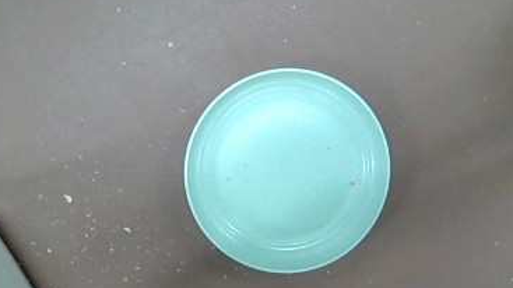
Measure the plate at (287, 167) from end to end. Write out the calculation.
True size: about 19.8 cm
Edge pixels: (185, 170), (389, 170)
Apparent size = 389 - 185 = 204 px
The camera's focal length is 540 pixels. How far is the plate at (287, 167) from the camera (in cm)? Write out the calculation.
Distance from the camera = focal length * true size / apparent size = 540 * 19.8 / 204 = 52.4 cm
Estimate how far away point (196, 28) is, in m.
0.508
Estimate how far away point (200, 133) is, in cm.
51.4
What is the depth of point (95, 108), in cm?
52.0
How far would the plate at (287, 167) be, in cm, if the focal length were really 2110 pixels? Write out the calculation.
Distance from the camera = focal length * true size / apparent size = 2110 * 19.8 / 204 = 204.8 cm
